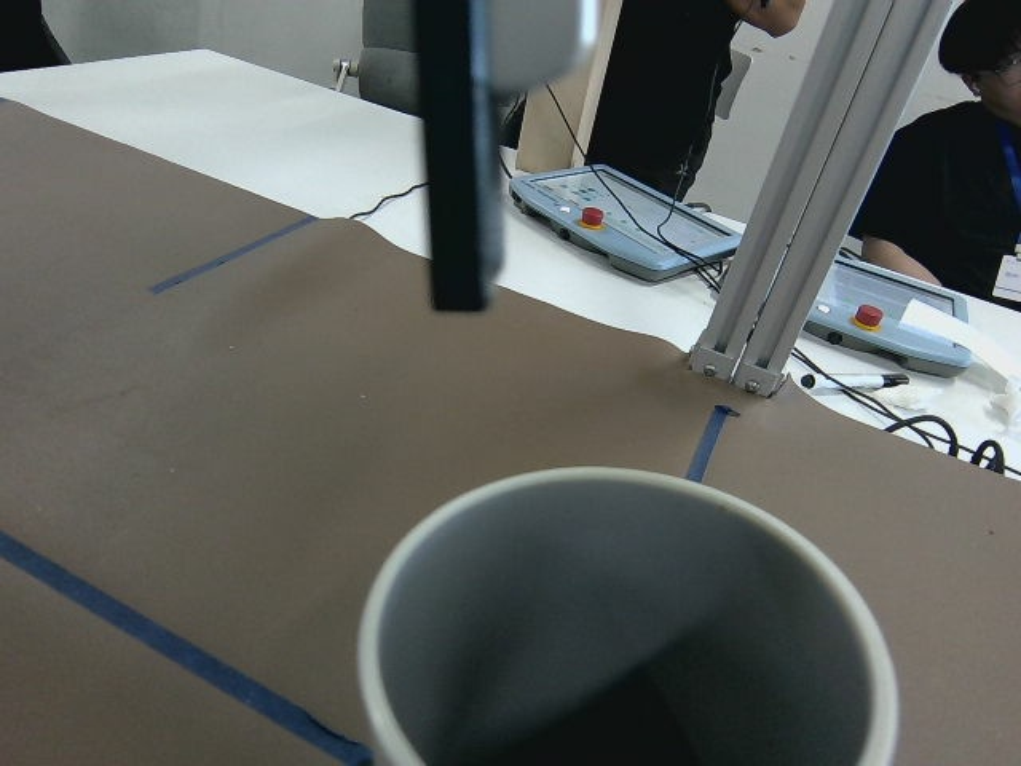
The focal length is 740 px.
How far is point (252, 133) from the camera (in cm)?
112.8
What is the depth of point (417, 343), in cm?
53.7
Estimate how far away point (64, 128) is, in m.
0.75
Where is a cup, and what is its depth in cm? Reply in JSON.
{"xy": [576, 615], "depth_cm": 16.5}
